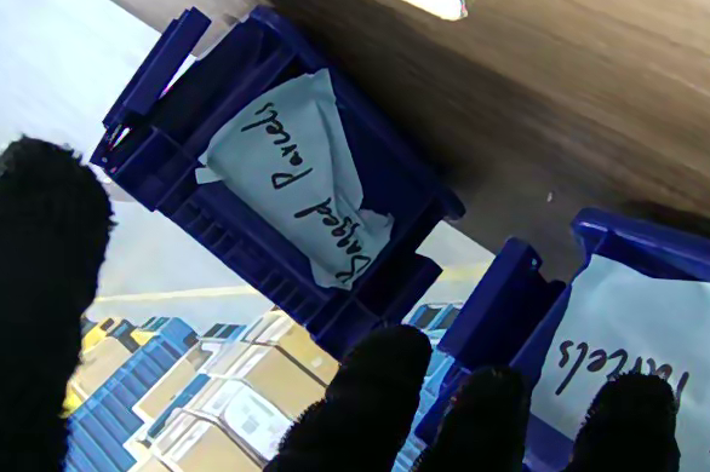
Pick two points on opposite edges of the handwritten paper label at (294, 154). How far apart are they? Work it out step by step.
Physical size ≈ 12.2 cm
Endpoints: (243, 110), (390, 236)
Size in the image = √((390 − 243)² + (236 − 110)²) = 194 px
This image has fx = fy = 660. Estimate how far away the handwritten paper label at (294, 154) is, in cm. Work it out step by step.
Distance = focal length × physical size / size in the image = 660 × 12.2 / 194 = 41.5 cm
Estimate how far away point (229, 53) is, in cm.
40.0
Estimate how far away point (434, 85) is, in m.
0.349
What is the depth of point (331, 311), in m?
0.421
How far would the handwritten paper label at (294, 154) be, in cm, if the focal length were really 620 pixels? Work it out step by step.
Distance = focal length × physical size / size in the image = 620 × 12.2 / 194 = 39.0 cm
